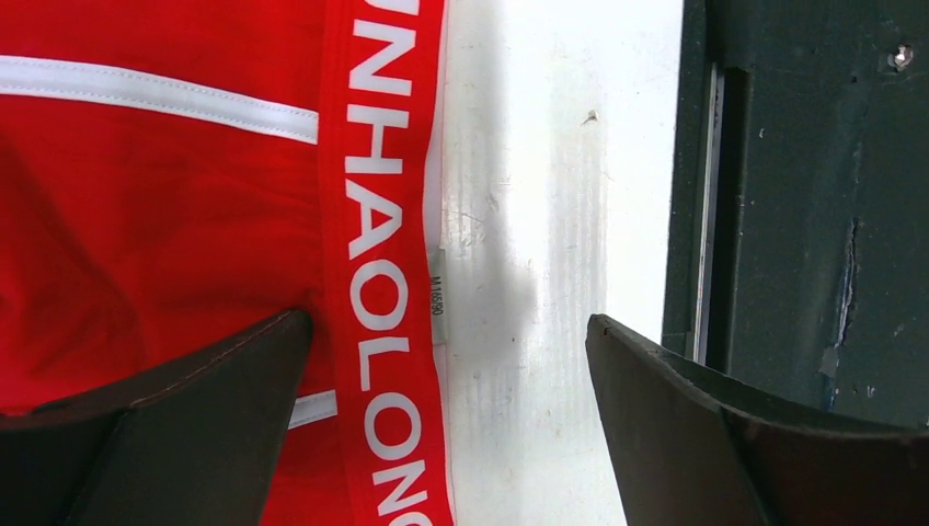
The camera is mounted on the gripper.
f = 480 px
1. Fingertips: closer than 20 cm to the underwear seen at (164, 197)? (Y/N)
Y
2. The gripper needs to line up with the waistband seen at (378, 274); what side-to-side move does that take? Round it.
left 2 cm
